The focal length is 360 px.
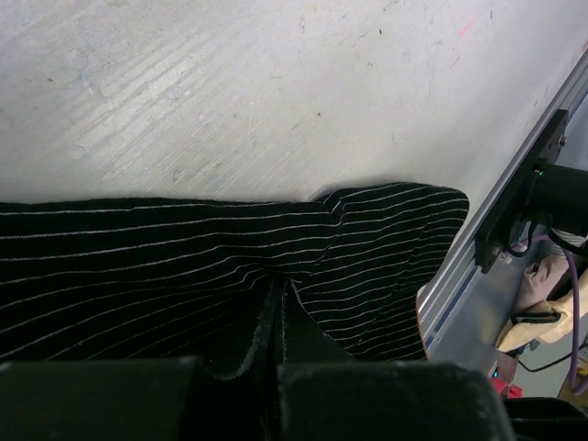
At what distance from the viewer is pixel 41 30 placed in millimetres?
73

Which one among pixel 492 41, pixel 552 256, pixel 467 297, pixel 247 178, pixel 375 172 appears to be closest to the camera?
pixel 247 178

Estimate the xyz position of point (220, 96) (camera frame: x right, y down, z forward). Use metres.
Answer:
(-0.024, -0.038, 0.106)

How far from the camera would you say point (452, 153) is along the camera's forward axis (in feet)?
0.788

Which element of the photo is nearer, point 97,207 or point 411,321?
point 97,207

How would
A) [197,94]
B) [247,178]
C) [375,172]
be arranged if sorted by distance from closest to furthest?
[197,94]
[247,178]
[375,172]

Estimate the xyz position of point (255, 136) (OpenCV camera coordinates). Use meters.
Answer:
(-0.015, -0.029, 0.121)

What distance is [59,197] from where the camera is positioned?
3.37 inches

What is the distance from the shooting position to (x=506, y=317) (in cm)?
59.7

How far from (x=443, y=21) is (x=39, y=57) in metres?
0.176

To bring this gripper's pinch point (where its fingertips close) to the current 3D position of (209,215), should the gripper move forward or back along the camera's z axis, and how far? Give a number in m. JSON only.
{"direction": "back", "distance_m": 0.034}

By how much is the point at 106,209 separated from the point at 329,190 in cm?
9.3

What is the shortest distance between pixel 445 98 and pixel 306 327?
17.0 cm

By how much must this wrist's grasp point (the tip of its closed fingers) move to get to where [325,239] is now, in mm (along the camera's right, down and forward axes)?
(20, -17, 11)

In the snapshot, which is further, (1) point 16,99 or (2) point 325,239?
(2) point 325,239

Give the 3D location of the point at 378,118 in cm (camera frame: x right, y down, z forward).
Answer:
(3.7, -4.9, 16.7)

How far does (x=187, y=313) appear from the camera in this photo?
0.402 feet

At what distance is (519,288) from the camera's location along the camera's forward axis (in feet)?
1.935

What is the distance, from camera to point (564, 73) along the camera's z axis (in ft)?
1.244

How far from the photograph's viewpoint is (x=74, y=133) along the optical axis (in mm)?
83

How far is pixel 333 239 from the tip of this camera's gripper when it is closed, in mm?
33

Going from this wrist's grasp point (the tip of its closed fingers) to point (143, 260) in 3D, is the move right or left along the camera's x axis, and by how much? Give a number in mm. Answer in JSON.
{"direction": "left", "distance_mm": 37}

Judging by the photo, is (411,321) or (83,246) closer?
(83,246)

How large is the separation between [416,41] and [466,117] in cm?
9.0

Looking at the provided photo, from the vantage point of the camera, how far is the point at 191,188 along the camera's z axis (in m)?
0.110

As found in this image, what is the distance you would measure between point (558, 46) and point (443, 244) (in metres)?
0.250

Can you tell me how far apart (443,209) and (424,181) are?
2.1 cm
